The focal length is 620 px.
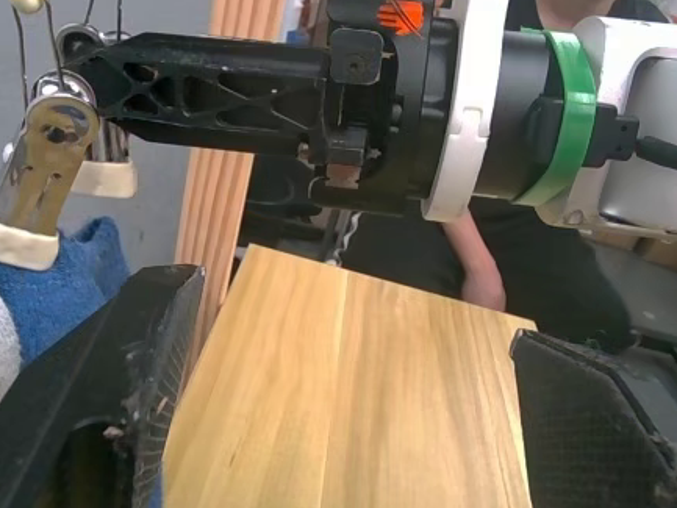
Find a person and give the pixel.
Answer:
(532, 268)

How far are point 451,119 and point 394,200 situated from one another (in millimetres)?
26

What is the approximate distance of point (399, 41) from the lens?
14.6 cm

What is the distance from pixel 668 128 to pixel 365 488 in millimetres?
269

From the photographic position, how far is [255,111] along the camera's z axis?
15.1 cm

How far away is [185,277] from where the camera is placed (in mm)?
88

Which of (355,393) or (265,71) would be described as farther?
(355,393)

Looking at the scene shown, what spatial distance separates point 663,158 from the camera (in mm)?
153

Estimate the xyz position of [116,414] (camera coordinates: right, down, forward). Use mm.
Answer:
(-22, 16, 60)

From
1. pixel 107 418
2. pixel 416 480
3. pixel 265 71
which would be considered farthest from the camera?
pixel 416 480

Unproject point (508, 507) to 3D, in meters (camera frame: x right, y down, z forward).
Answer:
(0.102, 0.153, 0.363)

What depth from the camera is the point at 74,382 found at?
0.064 metres

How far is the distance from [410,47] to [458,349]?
0.381 meters

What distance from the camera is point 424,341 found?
1.634ft

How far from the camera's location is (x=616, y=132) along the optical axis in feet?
0.507

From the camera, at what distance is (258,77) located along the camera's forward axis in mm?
146

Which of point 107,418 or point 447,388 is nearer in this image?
point 107,418
